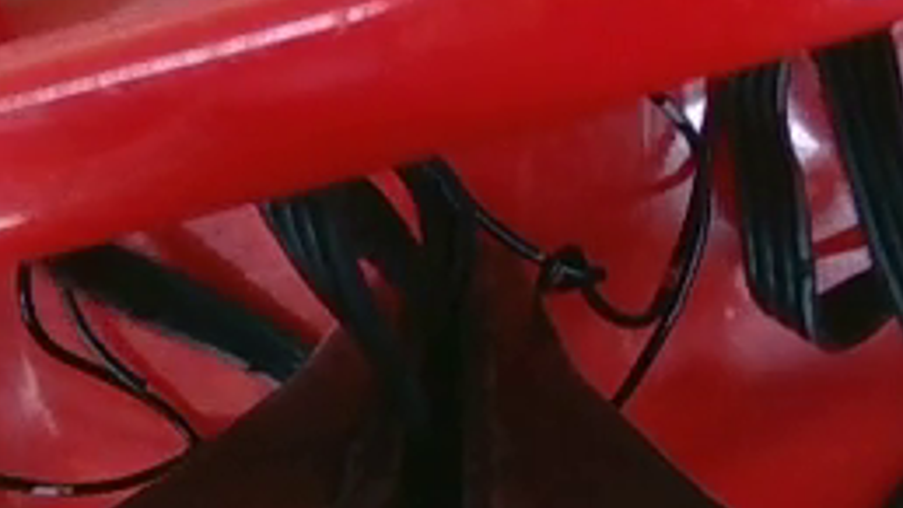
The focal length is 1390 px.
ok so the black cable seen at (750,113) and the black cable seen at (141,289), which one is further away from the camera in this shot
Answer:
black cable seen at (141,289)
